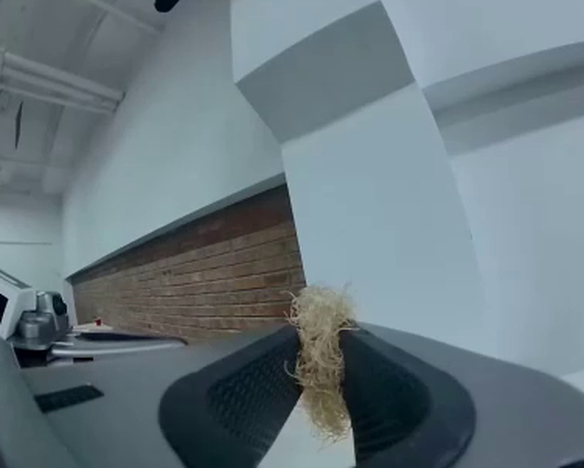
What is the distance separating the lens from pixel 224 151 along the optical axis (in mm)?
807

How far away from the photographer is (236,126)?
2.535ft

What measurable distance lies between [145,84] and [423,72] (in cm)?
174.6

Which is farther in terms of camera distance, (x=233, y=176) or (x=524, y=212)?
(x=233, y=176)

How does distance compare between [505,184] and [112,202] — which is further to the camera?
[112,202]

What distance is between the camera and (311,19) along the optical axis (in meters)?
0.377

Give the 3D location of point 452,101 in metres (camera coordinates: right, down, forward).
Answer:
(0.391, -0.321, 0.442)

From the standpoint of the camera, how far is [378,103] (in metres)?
0.447

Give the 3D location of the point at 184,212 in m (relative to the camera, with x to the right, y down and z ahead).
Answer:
(-0.450, -0.084, 0.951)

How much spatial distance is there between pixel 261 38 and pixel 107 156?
6.271ft

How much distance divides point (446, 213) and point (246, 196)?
25.06 inches

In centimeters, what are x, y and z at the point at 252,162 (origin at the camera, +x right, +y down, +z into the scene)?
(-12.9, -22.4, 72.6)

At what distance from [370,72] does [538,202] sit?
49.7 cm

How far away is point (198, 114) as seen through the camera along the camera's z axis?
0.917m

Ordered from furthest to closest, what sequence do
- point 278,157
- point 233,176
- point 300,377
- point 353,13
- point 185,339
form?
point 185,339, point 233,176, point 278,157, point 353,13, point 300,377

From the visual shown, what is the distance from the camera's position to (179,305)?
4.062 feet

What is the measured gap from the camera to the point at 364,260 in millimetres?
486

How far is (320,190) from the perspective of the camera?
541 mm

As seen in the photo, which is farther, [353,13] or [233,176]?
[233,176]

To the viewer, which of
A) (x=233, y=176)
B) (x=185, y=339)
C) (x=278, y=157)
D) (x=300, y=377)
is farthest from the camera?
(x=185, y=339)

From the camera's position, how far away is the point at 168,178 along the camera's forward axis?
1037 millimetres

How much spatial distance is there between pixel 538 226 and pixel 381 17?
22.74 inches

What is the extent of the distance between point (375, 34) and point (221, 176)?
2.128 feet
